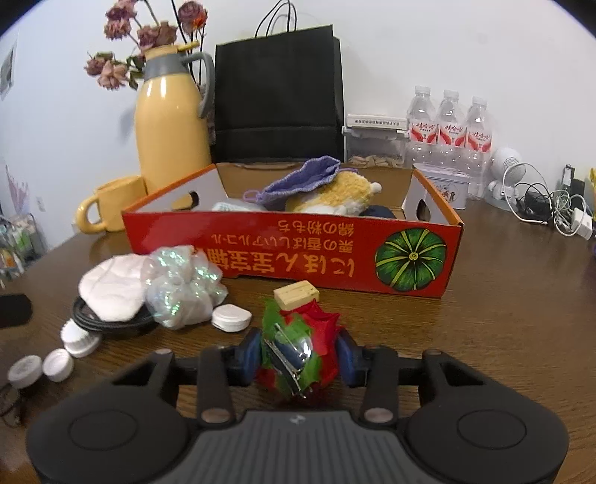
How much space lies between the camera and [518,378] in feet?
0.457

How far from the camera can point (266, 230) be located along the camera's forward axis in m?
0.221

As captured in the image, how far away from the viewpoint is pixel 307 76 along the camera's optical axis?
1.337ft

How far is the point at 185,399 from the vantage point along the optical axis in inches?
5.47

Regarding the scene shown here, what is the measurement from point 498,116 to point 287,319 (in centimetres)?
63.3

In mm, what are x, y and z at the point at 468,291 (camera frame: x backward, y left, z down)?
(-230, -163, 22)

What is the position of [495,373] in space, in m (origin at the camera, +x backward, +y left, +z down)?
(-0.148, -0.138, 0.074)

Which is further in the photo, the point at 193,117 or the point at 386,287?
the point at 193,117

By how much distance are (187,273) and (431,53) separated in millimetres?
613

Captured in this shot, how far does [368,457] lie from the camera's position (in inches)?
1.67

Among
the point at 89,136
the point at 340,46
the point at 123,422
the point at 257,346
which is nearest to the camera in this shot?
the point at 123,422

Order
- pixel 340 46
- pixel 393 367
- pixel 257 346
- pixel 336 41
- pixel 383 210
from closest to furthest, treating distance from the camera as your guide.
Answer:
1. pixel 393 367
2. pixel 257 346
3. pixel 383 210
4. pixel 336 41
5. pixel 340 46

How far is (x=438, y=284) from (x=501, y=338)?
0.074 metres

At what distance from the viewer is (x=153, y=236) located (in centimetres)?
25.2

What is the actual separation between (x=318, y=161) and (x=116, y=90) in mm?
837

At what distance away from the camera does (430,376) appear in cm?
7.2

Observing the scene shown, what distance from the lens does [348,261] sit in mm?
222

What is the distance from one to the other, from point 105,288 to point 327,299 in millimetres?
189

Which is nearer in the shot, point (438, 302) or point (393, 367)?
point (393, 367)

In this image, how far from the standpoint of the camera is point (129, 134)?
0.682 meters

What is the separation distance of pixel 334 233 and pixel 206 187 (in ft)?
0.909

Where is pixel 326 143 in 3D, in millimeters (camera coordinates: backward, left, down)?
(-464, -50, -226)
